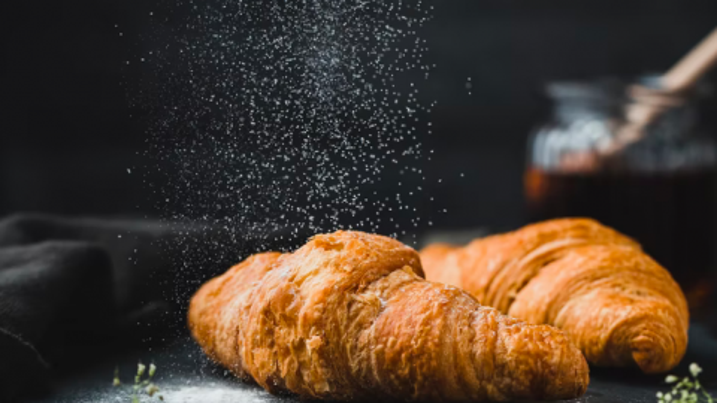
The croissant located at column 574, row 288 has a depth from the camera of 55.0 centimetres.
